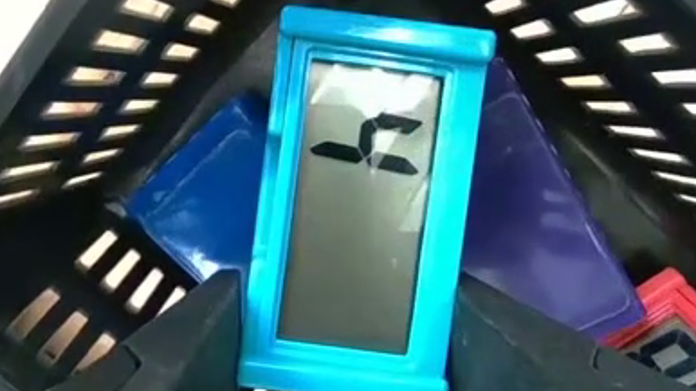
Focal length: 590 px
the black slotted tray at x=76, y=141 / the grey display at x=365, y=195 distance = 5.3 cm
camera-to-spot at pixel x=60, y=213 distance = 11.5 cm
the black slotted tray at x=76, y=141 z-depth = 10.0 cm
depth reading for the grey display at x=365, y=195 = 9.6 cm
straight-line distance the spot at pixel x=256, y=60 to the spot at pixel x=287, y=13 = 3.5 cm
